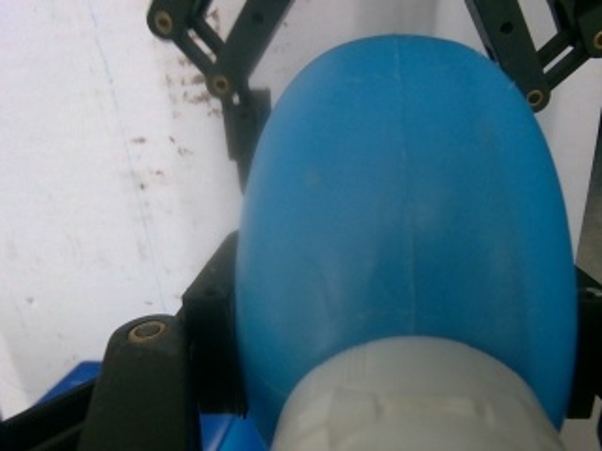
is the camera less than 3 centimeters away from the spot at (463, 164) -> No.
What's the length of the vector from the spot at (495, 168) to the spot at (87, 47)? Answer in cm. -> 27.5 centimeters.
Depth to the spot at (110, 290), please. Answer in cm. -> 33.0 centimeters.
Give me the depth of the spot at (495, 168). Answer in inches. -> 2.8 inches.
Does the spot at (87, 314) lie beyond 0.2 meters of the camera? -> Yes.
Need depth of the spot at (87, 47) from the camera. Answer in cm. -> 26.5 centimeters.
